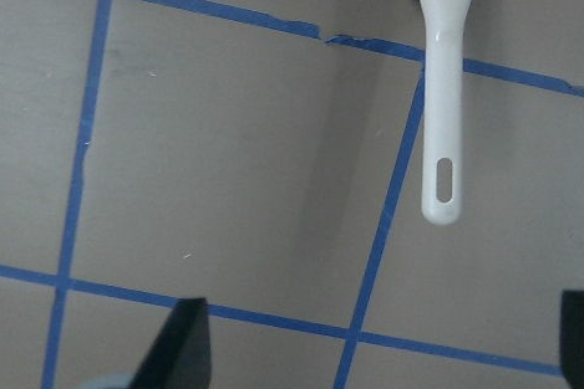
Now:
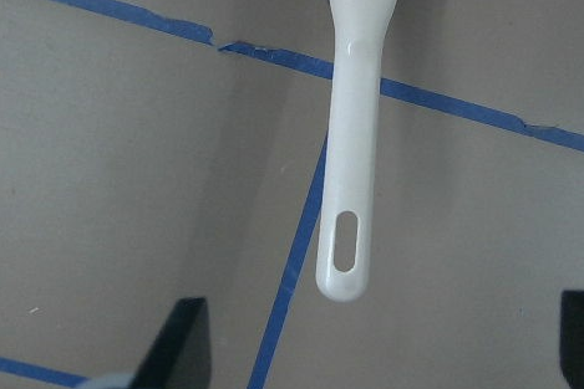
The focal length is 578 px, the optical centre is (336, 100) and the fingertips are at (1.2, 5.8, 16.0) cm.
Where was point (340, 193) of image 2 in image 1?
[437, 145]
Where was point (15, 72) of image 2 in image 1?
[168, 70]
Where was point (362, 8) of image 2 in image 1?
[447, 4]
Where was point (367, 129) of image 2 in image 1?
[455, 98]
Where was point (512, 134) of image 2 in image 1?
[559, 94]
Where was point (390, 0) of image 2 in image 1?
out of view
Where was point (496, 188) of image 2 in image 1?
[548, 138]
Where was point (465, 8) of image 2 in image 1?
out of view
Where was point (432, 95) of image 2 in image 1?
[494, 66]
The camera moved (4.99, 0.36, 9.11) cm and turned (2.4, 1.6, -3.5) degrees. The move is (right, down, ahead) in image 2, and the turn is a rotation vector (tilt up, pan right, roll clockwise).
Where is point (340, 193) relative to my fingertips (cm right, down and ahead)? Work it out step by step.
Match in image 1: (437, 145)
Lens distortion: small
Corrected for the turn = (437, 145) rotated by (-2.4, -1.6, 3.5) degrees = (417, 175)
Disparity in x = 417 - 340 = 77 px
Pixels from centre = 417 - 336 = 81 px
Depth = (focal length · move right - pixels from centre · move ahead) / disparity = (578 · 4.99 - 81 · 9.11) / 77 = (2884.22 - 737.91) / 77 = 2146.31 / 77 = 27.9 cm
Right of the camera = (x - centre x) · depth / focal length = (340 - 336) · 27.9 / 578 = 0.2 cm
Down from the camera = (y - centre y) · depth / focal length = (193 - 100) · 27.9 / 578 = 4.5 cm
Offset = (right, down, depth) - fingertips = (0.2, 4.5, 27.9) - (1.2, 5.8, 16.0) = (-1.0, -1.3, 11.9) cm
Is that point where the fingertips would close? no
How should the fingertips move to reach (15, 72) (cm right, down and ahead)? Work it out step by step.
Match in image 1: (168, 70)
Lens distortion: small
Corrected for the turn = (168, 70) rotated by (-2.4, -1.6, 3.5) degrees = (152, 83)
Disparity in x = 152 - 15 = 137 px
Pixels from centre = 152 - 336 = -184 px
Depth = (focal length · move right - pixels from centre · move ahead) / disparity = (578 · 4.99 - (-184) · 9.11) / 137 = (2884.22 - (-1676.24)) / 137 = 4560.46 / 137 = 33.3 cm
Right of the camera = (x - centre x) · depth / focal length = (15 - 336) · 33.3 / 578 = -18.5 cm
Down from the camera = (y - centre y) · depth / focal length = (72 - 100) · 33.3 / 578 = -1.6 cm
Offset = (right, down, depth) - fingertips = (-18.5, -1.6, 33.3) - (1.2, 5.8, 16.0) = (-19.7, -7.4, 17.3) cm
Is that point where the fingertips would close? no
